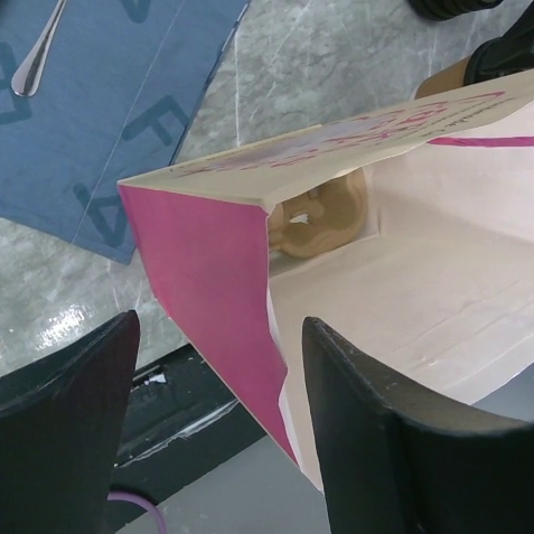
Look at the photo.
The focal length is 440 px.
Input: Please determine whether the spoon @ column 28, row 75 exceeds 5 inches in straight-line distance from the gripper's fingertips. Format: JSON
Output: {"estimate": true}
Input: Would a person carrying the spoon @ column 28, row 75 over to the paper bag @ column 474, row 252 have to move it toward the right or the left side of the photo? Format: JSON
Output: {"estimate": "right"}
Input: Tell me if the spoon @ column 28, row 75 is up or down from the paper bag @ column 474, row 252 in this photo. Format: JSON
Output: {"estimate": "up"}
